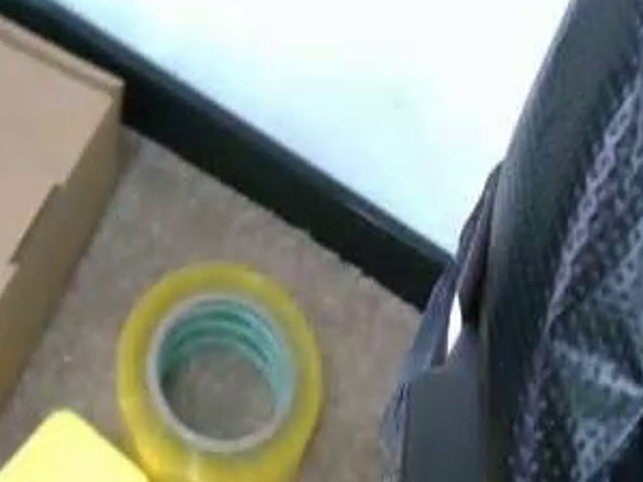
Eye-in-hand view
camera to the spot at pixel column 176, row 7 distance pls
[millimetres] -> 489 millimetres
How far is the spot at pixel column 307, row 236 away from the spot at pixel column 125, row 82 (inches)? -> 5.9 inches
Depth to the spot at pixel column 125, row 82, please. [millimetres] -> 534 millimetres
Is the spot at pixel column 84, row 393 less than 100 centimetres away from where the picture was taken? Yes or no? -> Yes
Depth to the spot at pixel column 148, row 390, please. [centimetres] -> 41.9 centimetres
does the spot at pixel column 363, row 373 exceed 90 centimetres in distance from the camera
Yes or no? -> No
